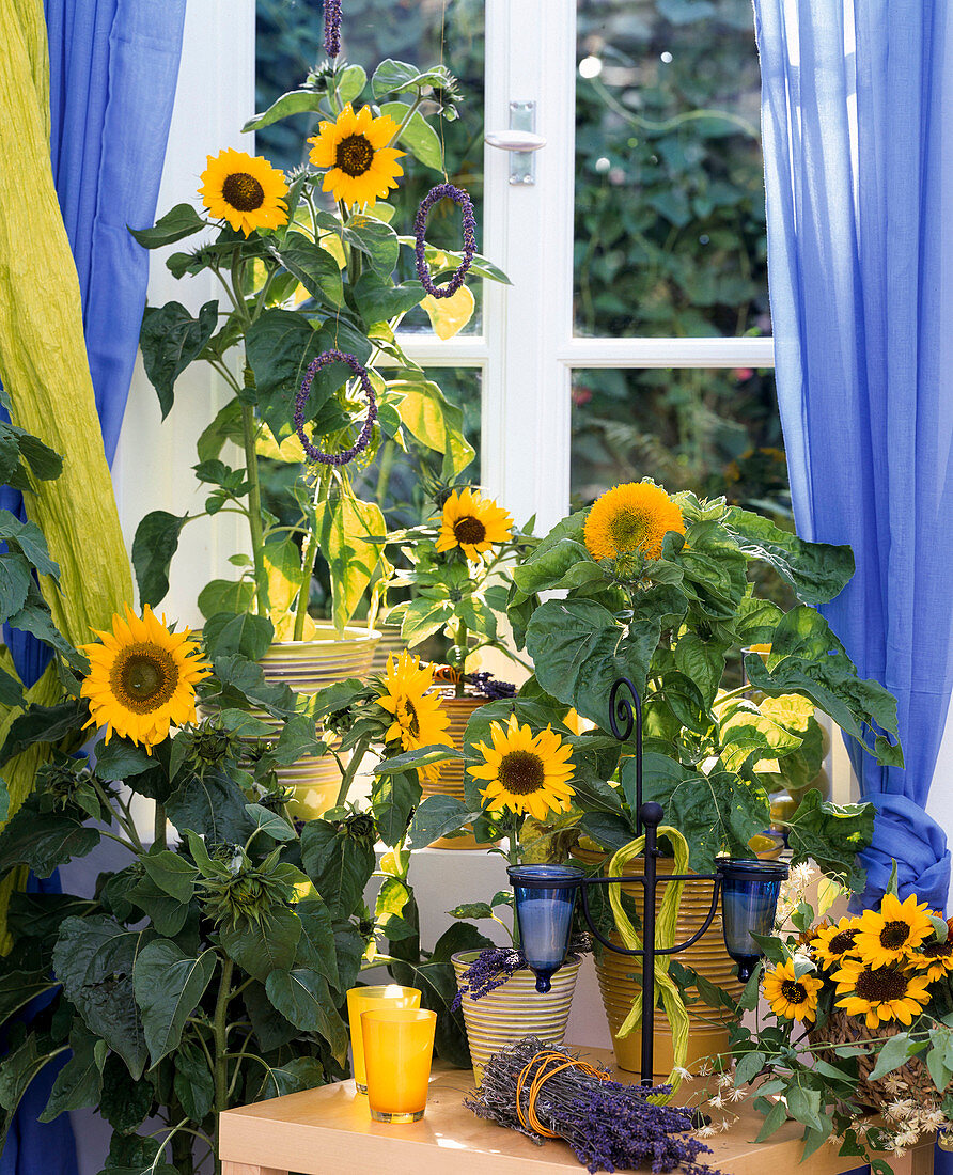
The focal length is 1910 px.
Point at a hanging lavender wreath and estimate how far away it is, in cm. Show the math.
Position in the image: (303, 401)
Edges: (333, 465), (337, 351)
Apparent size = sqrt((337 - 333)^2 + (465 - 351)^2) = 114 px
Actual size ≈ 12.7 cm
Depth = focal length * actual size / apparent size = 1910 * 12.7 / 114 = 212.8 cm
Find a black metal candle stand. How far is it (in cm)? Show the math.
Position in the image: (565, 886)
Edges: (633, 685), (643, 1083)
Apparent size = sqrt((643 - 633)^2 + (1083 - 685)^2) = 398 px
Actual size ≈ 37.4 cm
Depth = focal length * actual size / apparent size = 1910 * 37.4 / 398 = 179.5 cm
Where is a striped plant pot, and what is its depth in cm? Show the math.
Position in the image: (692, 956)
Edges: (661, 858), (667, 1077)
Apparent size = sqrt((667 - 661)^2 + (1077 - 858)^2) = 219 px
Actual size ≈ 22.3 cm
Depth = focal length * actual size / apparent size = 1910 * 22.3 / 219 = 194.5 cm
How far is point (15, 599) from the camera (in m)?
1.97
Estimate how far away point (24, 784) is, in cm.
220.3
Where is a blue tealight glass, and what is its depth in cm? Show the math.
Position in the image: (544, 915)
Edges: (544, 865), (544, 990)
Apparent size = 990 - 865 = 125 px
Actual size ≈ 11.7 cm
Depth = focal length * actual size / apparent size = 1910 * 11.7 / 125 = 178.8 cm
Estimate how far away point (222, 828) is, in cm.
202.0
